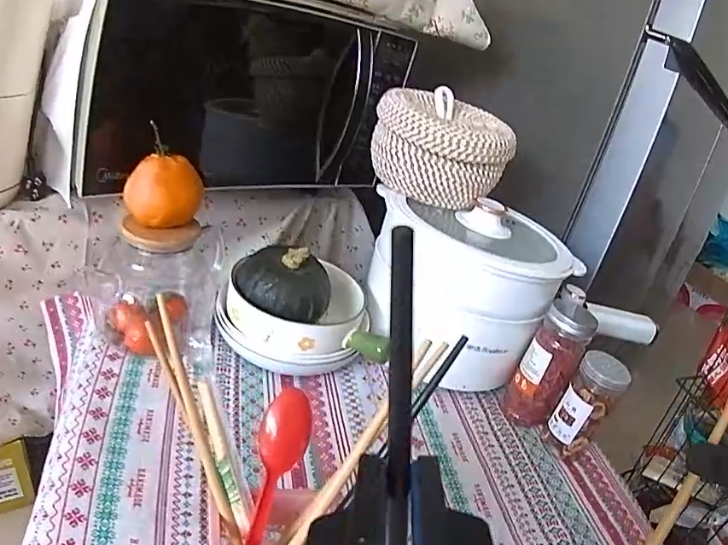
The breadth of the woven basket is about 0.15 m.
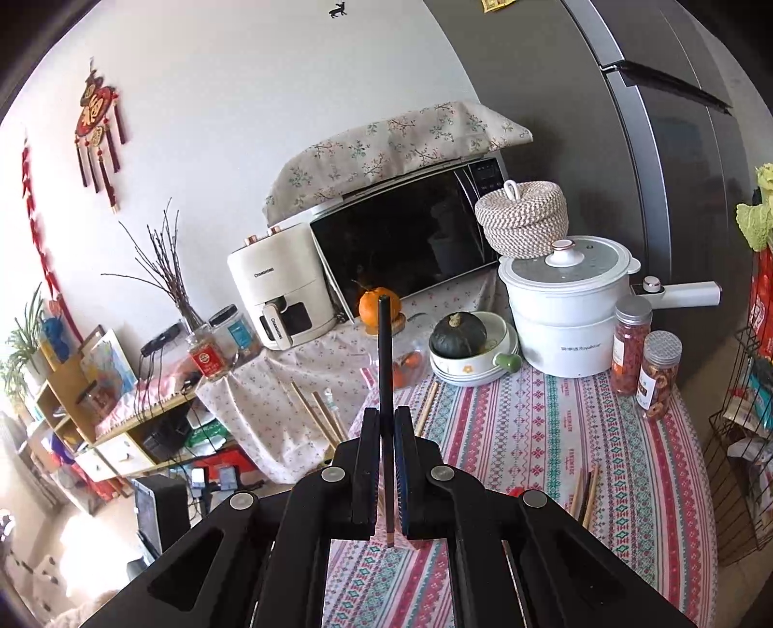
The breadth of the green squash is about 0.10 m.
